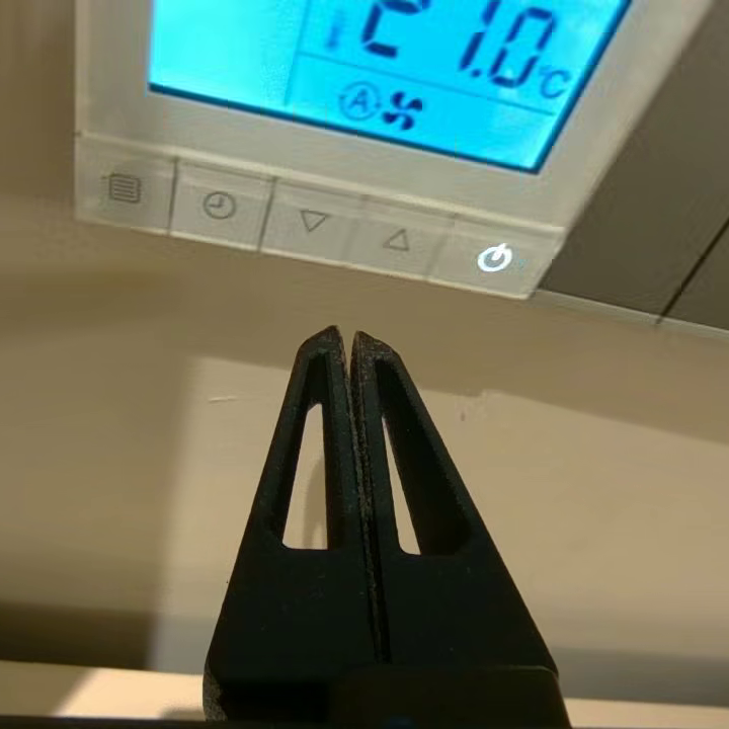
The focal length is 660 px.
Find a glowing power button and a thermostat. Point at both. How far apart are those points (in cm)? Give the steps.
Glowing power button: pixel (497, 256), depth ≈ 11.9 cm
Thermostat: pixel (380, 135), depth ≈ 10.4 cm
Offset in the image plane ≈ 2.9 cm
Depth offset = 11.9 − 10.4 = 1.5 cm
Straight-line distance = √(offset in the image plane² + depth offset²) = √(2.9² + 1.5²) = 3.3 cm
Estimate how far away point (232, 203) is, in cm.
11.0
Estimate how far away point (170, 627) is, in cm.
26.3
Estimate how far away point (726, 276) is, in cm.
12.6
